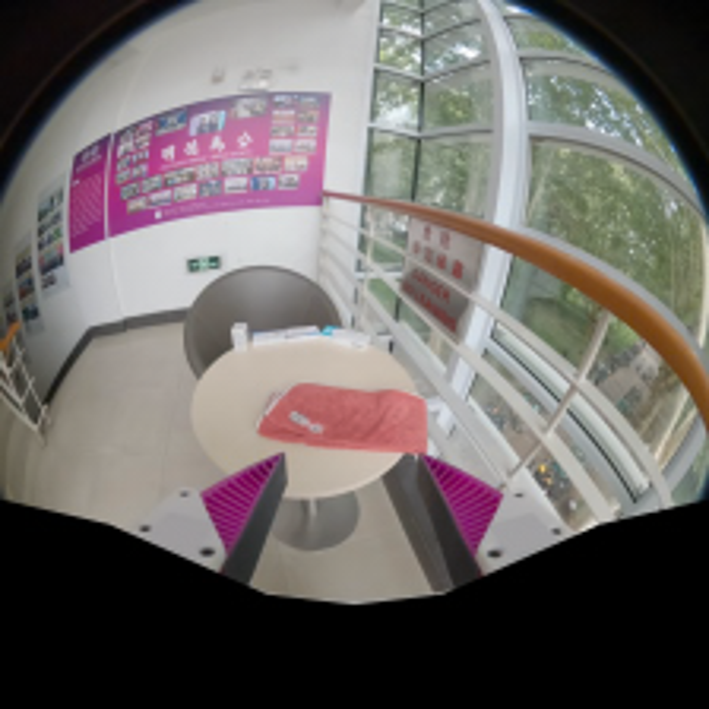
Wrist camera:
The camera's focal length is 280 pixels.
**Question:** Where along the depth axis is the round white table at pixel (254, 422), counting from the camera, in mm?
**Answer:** 596 millimeters

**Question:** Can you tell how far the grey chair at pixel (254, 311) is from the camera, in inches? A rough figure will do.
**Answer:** 55 inches

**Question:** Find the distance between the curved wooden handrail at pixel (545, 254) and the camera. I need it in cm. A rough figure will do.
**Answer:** 41 centimeters

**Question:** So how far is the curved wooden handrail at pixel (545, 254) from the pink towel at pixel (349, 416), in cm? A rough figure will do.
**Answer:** 54 centimeters

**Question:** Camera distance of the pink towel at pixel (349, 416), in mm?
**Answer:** 617 millimeters

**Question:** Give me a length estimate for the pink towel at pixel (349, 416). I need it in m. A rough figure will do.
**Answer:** 0.36 meters

